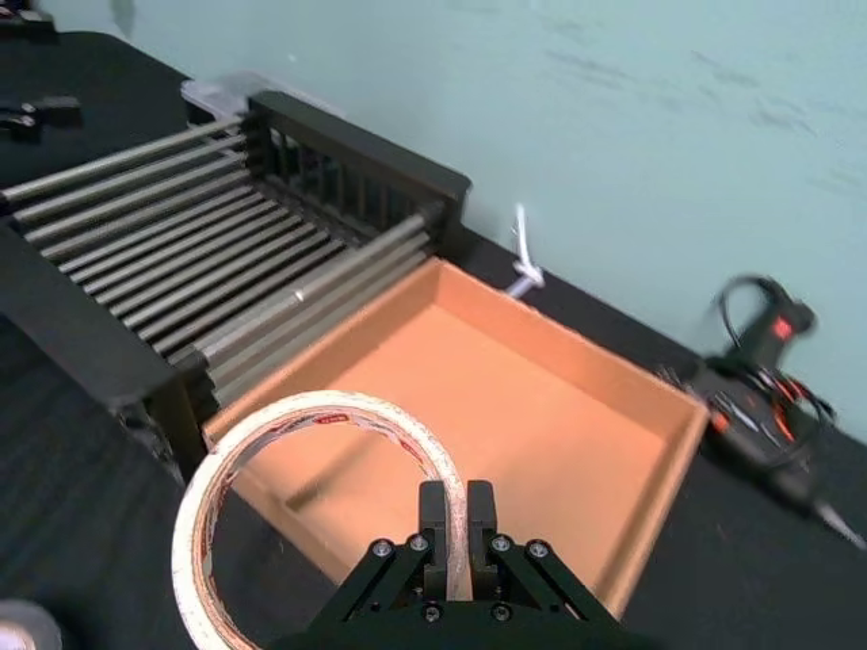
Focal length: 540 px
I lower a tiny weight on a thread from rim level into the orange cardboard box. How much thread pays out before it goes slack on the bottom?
approximately 0.038 m
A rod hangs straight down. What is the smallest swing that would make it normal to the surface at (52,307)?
approximately 1°
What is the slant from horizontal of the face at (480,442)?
approximately 1°
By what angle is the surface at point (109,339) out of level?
approximately 1°
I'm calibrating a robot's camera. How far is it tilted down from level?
approximately 43°
